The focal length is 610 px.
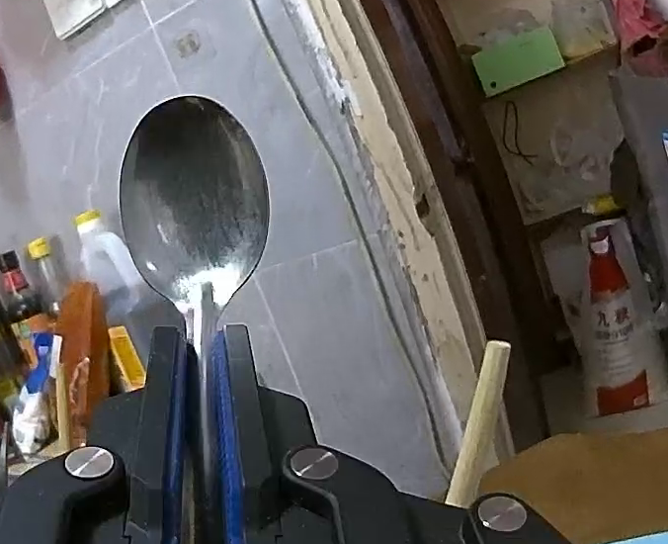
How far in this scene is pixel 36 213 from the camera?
762 millimetres

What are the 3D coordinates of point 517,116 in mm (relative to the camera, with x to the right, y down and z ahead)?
(564, -440, 1727)

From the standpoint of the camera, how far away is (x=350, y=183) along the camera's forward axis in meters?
0.606

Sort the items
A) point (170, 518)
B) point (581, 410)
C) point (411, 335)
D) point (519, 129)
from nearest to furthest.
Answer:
point (170, 518), point (411, 335), point (581, 410), point (519, 129)

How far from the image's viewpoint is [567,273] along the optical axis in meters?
1.800

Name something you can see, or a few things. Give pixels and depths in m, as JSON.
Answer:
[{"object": "round steel spoon", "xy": [194, 200], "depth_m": 0.131}]

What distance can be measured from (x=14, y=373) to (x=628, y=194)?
1.365 metres

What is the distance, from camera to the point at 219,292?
129 mm

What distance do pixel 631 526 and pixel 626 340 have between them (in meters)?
1.325

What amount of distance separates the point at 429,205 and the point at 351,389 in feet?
0.721

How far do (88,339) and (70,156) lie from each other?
0.246 m

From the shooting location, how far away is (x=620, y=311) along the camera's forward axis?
1.404 metres

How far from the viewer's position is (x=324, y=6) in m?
0.560

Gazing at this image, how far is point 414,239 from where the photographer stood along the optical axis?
24.09 inches

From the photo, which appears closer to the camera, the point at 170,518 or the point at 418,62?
the point at 170,518

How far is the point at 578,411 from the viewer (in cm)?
159.4

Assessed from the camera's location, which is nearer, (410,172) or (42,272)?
(410,172)

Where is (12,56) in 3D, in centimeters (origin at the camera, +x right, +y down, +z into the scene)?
(-42.1, -28.3, 68.8)
